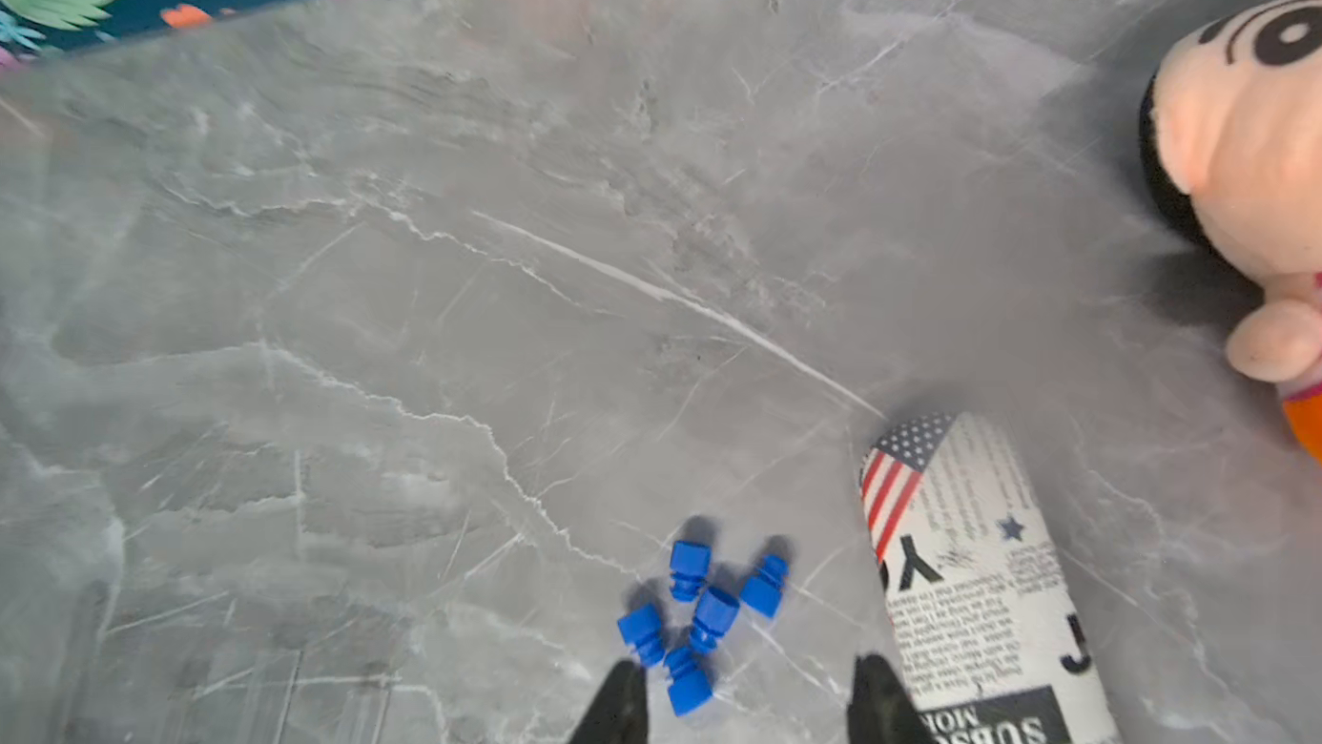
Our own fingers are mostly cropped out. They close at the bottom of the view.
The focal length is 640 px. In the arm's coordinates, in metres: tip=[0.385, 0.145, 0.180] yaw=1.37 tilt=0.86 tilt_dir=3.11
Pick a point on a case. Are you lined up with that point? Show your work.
Case: at (974, 662)
Spot straight below the gripper: (817, 638)
Error right in the image ≈ 0.052 m
Error up in the image ≈ -0.005 m
Image right, in the arm's axes = (cos(yaw), sin(yaw)) = (cos(1.37), sin(1.37)) = (0.199, 0.980)
Image up, in the arm's axes = (-sin(yaw), cos(yaw)) = (-0.980, 0.199)
Move = error right × image right + error up × image up = 0.052 × (0.199, 0.980) + (-0.005) × (-0.980, 0.199) = (0.015, 0.050) m
New position = tip + move = (0.385, 0.145) + (0.015, 0.050) = (0.400, 0.195) m
Distance to move = √(0.015² + 0.050²) = 0.052 m
Lined up (within 0.02 m)? 0.052 ≥ 0.02, so no
